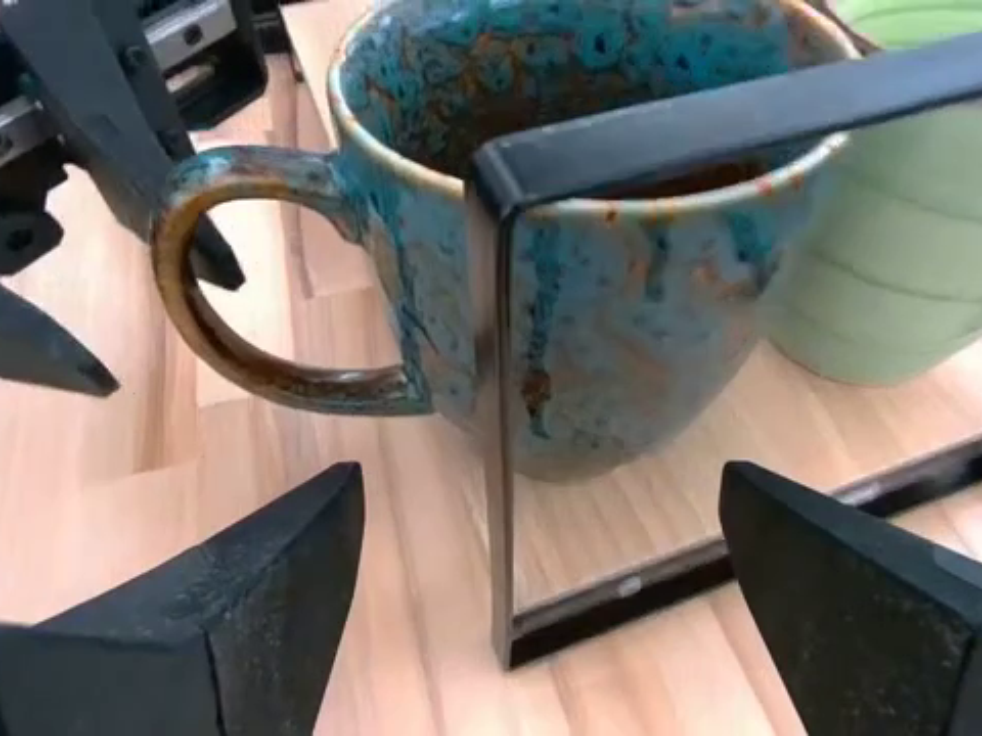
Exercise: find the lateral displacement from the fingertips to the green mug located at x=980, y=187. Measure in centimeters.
Right by 9.1 cm

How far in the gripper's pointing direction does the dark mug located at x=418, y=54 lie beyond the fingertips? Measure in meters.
0.068 m

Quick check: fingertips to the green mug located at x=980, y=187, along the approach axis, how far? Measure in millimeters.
45 mm

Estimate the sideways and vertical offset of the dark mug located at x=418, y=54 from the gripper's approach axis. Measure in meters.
Left by 0.026 m; up by 0.070 m

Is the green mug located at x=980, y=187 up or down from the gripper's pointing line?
Up

